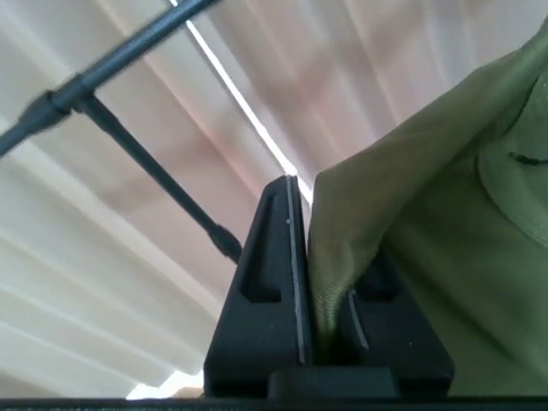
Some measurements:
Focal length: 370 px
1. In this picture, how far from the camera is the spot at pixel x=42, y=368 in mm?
1207 millimeters
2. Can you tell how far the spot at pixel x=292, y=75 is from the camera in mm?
682 millimeters
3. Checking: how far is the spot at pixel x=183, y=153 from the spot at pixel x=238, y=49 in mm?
235 millimeters
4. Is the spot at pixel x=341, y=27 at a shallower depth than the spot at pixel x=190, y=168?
yep
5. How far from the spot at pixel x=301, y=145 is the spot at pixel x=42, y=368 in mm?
1132 millimeters
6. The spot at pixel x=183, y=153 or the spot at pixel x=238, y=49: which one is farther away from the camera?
the spot at pixel x=183, y=153
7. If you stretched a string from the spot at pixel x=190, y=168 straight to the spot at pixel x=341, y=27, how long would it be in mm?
399 millimeters
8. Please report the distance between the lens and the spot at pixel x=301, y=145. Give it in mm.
778 millimeters
